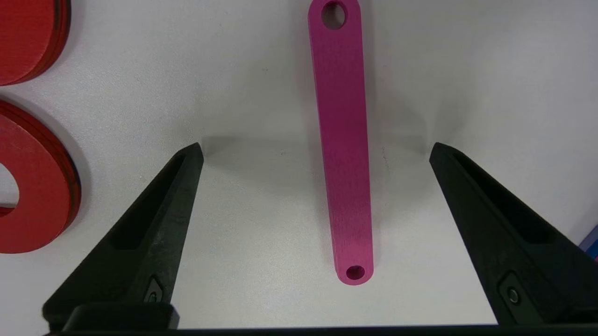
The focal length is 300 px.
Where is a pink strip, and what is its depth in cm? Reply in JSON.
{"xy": [343, 140], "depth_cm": 11.6}
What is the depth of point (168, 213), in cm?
8.6
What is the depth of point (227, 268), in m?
0.152
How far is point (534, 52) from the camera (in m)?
0.113
